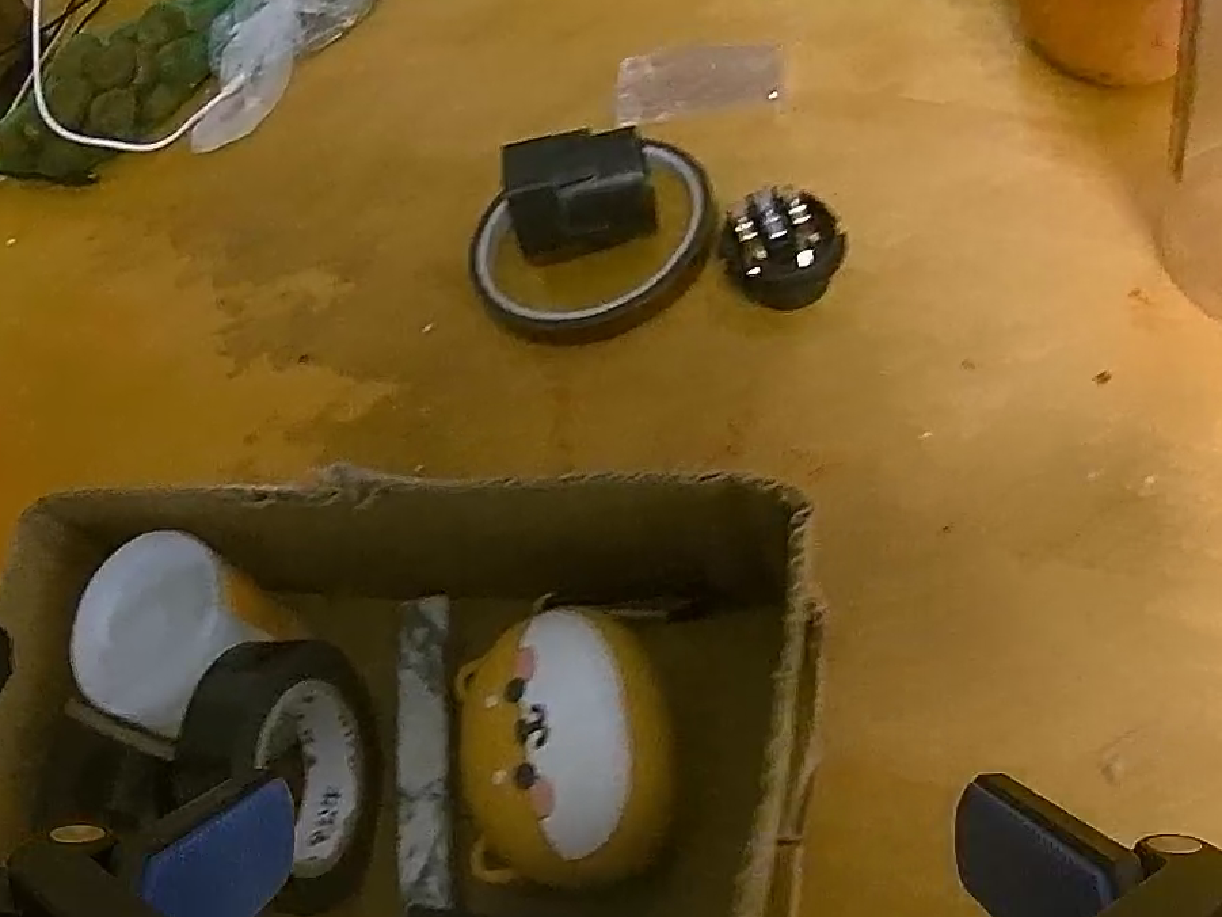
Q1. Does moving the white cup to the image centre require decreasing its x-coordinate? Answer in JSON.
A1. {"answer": "no"}

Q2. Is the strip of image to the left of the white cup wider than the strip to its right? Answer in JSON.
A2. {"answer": "no"}

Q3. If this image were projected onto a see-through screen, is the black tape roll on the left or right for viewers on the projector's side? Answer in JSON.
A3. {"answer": "left"}

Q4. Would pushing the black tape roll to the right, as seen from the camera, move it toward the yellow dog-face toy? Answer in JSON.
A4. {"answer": "yes"}

